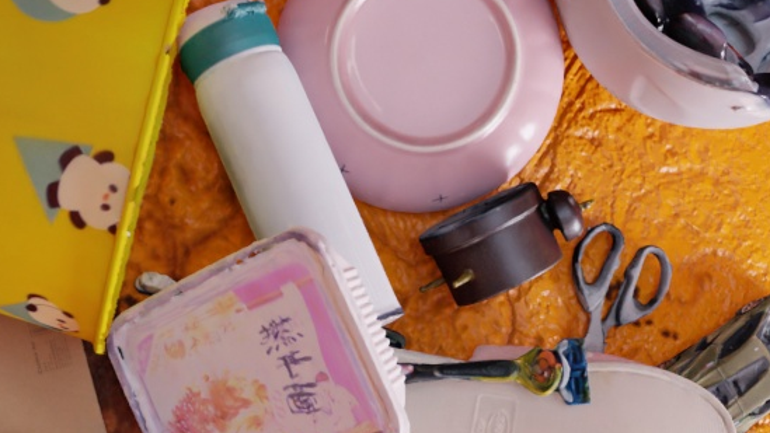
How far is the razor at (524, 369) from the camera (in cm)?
79.2
